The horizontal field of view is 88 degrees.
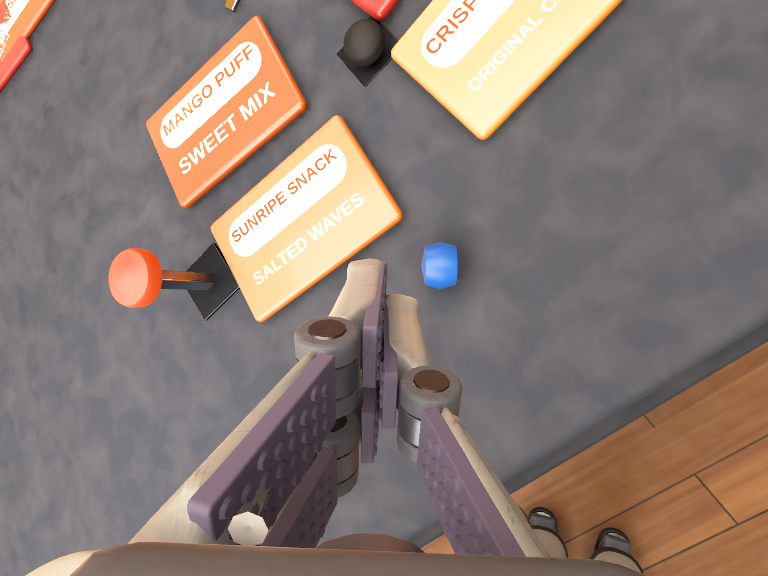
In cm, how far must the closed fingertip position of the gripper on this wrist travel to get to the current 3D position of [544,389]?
27.6

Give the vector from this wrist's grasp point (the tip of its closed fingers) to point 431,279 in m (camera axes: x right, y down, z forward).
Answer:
(0.043, -0.024, 0.225)

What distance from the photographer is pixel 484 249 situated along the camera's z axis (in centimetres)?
37.7

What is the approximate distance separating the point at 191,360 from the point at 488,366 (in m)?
0.368

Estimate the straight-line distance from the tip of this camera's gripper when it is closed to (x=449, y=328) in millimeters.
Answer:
264

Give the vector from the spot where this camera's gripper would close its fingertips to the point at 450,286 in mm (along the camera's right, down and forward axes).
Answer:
(66, -18, 256)

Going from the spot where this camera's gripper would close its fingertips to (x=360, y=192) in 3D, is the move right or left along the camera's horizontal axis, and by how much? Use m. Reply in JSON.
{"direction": "left", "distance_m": 0.024}

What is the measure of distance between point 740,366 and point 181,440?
1.168 metres

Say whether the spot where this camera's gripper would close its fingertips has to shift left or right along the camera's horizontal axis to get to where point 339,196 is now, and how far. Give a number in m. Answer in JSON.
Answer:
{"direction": "left", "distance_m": 0.046}

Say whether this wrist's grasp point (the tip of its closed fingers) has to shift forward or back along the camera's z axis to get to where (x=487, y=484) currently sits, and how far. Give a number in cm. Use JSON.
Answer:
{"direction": "back", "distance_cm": 6.2}

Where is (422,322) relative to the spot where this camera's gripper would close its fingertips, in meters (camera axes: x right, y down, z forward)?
(0.039, 0.018, 0.265)

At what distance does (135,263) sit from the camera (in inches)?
15.23

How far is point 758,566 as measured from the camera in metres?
0.903

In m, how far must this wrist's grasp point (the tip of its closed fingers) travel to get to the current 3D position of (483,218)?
0.277

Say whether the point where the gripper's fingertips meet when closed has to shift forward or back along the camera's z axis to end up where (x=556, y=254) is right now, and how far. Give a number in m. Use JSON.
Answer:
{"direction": "forward", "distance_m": 0.222}

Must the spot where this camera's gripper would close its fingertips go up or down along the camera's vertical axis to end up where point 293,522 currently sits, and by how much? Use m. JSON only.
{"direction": "down", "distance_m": 0.028}

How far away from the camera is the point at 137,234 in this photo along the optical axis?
545 mm

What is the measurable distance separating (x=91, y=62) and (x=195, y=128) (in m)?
0.260

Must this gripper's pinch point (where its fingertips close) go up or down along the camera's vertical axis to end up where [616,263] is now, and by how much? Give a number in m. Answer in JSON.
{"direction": "up", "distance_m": 0.038}

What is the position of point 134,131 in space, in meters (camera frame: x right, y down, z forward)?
(-0.348, -0.218, 0.552)
